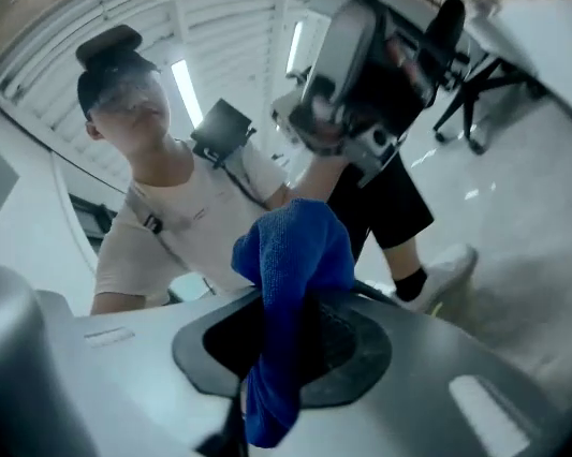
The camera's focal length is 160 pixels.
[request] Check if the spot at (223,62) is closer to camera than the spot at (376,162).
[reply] No.
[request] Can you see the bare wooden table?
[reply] No.
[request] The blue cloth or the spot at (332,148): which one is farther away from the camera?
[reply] The more distant is the spot at (332,148).
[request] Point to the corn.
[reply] No corn in view, so I can't say.
